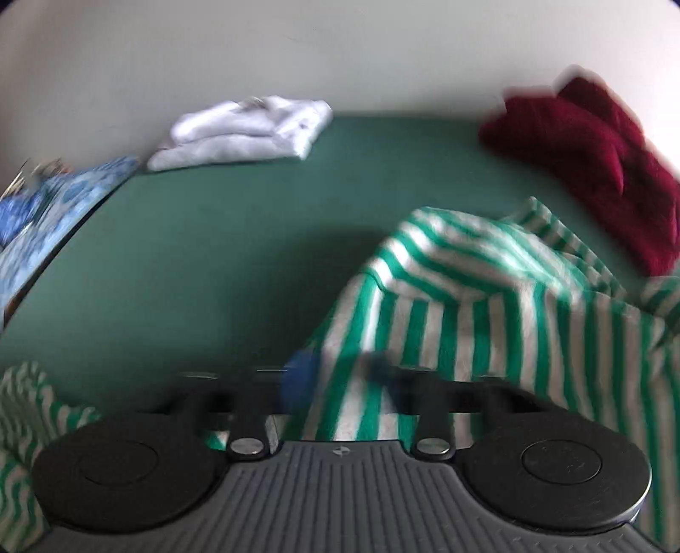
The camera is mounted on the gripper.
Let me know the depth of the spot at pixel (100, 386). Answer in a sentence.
Seen from the camera, the spot at pixel (100, 386) lies at a depth of 173 millimeters.

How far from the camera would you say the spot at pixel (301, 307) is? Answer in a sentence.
Seen from the camera, the spot at pixel (301, 307) lies at a depth of 210 millimeters.

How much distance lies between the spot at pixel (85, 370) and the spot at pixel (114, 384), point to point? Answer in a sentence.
The segment joining the spot at pixel (85, 370) and the spot at pixel (114, 384) has a length of 46 millimeters.

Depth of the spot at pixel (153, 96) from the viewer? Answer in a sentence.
The depth of the spot at pixel (153, 96) is 415 millimeters.

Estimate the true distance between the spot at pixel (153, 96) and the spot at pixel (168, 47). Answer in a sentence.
Going straight from the spot at pixel (153, 96) to the spot at pixel (168, 47) covers 105 millimeters.

